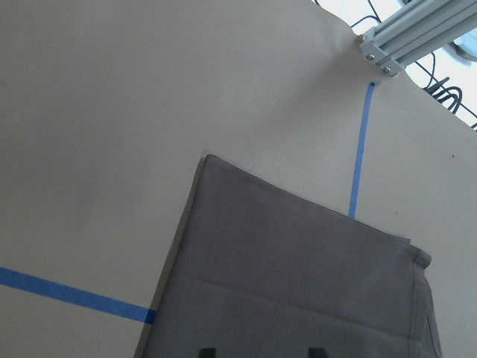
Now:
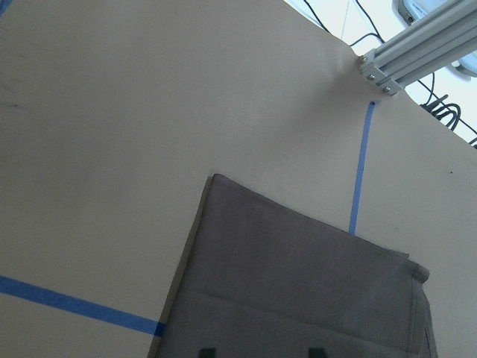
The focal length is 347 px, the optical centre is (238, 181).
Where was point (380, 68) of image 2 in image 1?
[380, 46]
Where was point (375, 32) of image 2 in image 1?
[374, 15]
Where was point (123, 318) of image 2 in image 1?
[111, 305]
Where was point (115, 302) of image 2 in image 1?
[103, 288]
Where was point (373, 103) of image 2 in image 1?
[372, 84]
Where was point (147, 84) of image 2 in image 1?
[135, 61]
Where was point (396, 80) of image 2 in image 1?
[397, 60]
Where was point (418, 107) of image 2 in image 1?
[419, 89]
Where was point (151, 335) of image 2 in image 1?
[142, 323]
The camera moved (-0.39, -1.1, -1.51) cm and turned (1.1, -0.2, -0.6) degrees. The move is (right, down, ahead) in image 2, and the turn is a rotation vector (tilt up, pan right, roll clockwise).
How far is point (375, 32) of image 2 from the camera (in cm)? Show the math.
Same point in image 1: (374, 15)
Lens distortion: small
Corrected for the turn = (374, 15) rotated by (-1.1, 0.2, 0.6) degrees = (376, 24)
Shift in y = 24 - 32 = -8 px, too small to triangulate
Depth by eye ≈ 70.9 cm
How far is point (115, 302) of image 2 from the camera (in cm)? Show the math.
Same point in image 1: (103, 288)
Lens distortion: small
Corrected for the turn = (103, 288) rotated by (-1.1, 0.2, 0.6) degrees = (102, 294)
Shift in x = 102 - 115 = -13 px
Pixels from centre = 102 - 238 = -136 px
Depth = (focal length × move right - pixels from centre × move ahead) / shift = (347 × (-0.39) - (-136) × (-1.51)) / (-13) = (-135.33 - 205.36) / (-13) = -340.69 / (-13) = 26.2 cm
